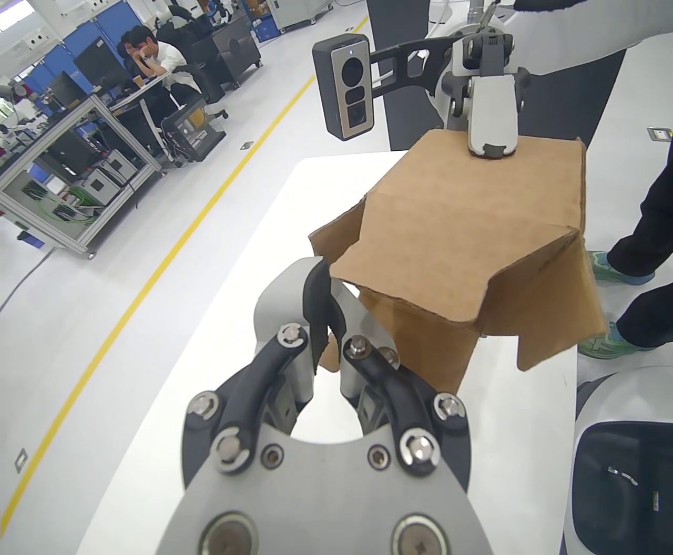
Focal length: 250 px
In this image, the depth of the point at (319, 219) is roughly 55 cm.
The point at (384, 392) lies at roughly 7 cm from the camera.
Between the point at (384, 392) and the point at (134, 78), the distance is 318 cm.
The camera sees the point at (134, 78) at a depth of 204 cm.
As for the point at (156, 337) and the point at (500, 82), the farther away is the point at (156, 337).
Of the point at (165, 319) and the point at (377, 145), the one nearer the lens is the point at (165, 319).
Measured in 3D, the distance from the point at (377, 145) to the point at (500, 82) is 184 cm.
